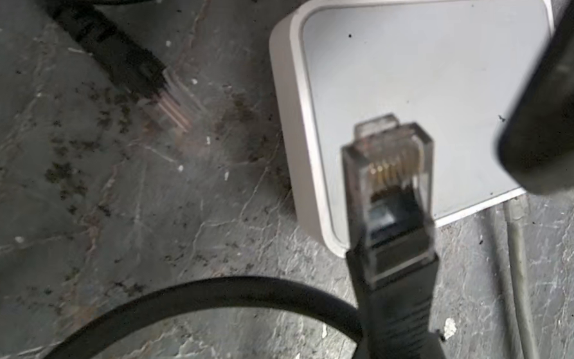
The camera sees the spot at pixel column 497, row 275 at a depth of 6.8 inches.
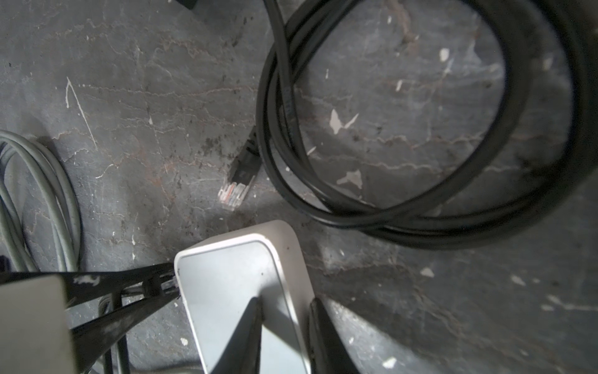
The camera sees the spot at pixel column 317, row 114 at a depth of 3.8 inches.
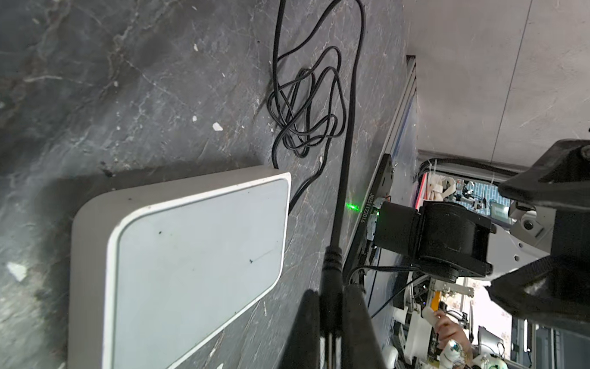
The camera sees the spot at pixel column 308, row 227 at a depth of 10.7 inches.
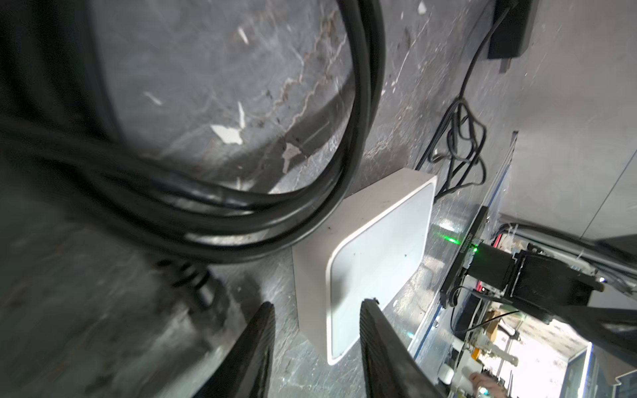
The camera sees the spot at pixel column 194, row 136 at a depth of 2.4 inches.
